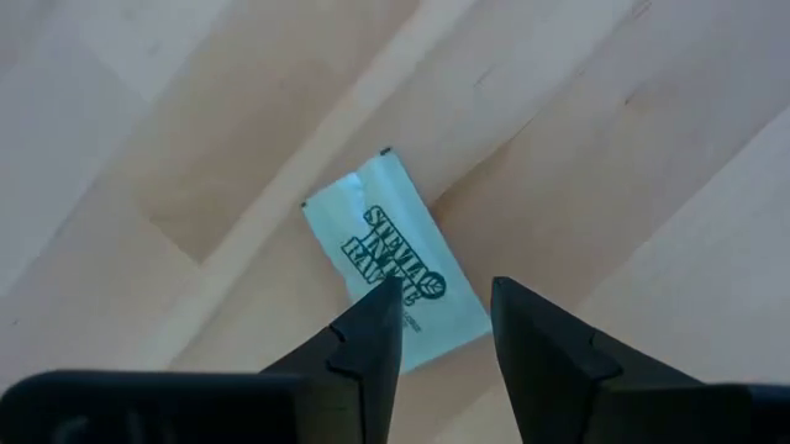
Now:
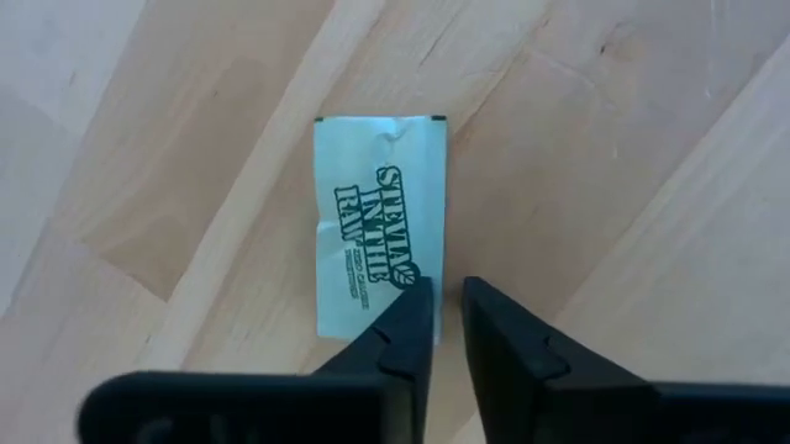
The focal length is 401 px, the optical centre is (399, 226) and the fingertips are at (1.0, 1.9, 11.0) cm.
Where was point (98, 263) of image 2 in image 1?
[140, 219]
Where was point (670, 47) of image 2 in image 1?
[680, 109]
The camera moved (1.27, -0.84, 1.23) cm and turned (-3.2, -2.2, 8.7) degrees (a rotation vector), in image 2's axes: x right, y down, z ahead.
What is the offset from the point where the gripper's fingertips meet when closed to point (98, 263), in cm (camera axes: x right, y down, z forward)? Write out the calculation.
Same point in image 1: (140, 219)
Lens distortion: small
Corrected for the turn = (140, 219) rotated by (3.2, 2.2, -8.7) degrees = (161, 234)
Parallax in x = 161 - 98 = 63 px
Pixels from centre = 161 - 399 = -238 px
Depth = (focal length * move right - pixels from centre * move ahead) / parallax = (401 * 1.27 - (-238) * 1.23) / 63 = (509.27 - (-292.74)) / 63 = 802.01 / 63 = 12.7 cm
Right of the camera: about -9.7 cm
Down from the camera: about 1.2 cm
Offset = (right, down, depth) - fingertips = (-9.7, 1.2, 12.7) - (1.0, 1.9, 11.0) = (-10.7, -0.7, 1.7) cm
Between the fingers? no
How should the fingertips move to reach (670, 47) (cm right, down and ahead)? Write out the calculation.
Same point in image 1: (680, 109)
Lens distortion: small
Corrected for the turn = (680, 109) rotated by (3.2, 2.2, -8.7) degrees = (686, 36)
Parallax in x = 686 - 670 = 16 px
Pixels from centre = 686 - 399 = 287 px
Depth = (focal length * move right - pixels from centre * move ahead) / parallax = (401 * 1.27 - 287 * 1.23) / 16 = (509.27 - 353.01) / 16 = 156.26 / 16 = 9.8 cm
Right of the camera = (x - centre x) * depth / focal length = (670 - 399) * 9.8 / 401 = 6.6 cm
Down from the camera = (y - centre y) * depth / focal length = (47 - 226) * 9.8 / 401 = -4.4 cm
Offset = (right, down, depth) - fingertips = (6.6, -4.4, 9.8) - (1.0, 1.9, 11.0) = (5.6, -6.3, -1.2) cm
Between the fingers? no
